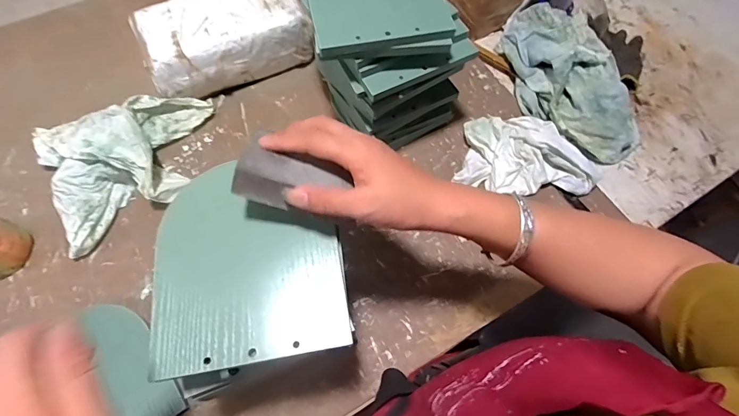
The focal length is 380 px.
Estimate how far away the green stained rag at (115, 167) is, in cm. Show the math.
Edges: (37, 158), (223, 98)
Real size: about 26.8 cm
Size in pixels = sqrt((223 - 37)^2 + (158 - 98)^2) = 195 px
Distance from the camera = focal length * real size / size in pixels = 380 * 26.8 / 195 = 52.2 cm
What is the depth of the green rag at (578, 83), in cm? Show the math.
Edges: (536, 3), (604, 164)
Real size: about 27.7 cm
Size in pixels = sqrt((604 - 536)^2 + (164 - 3)^2) = 175 px
Distance from the camera = focal length * real size / size in pixels = 380 * 27.7 / 175 = 60.1 cm
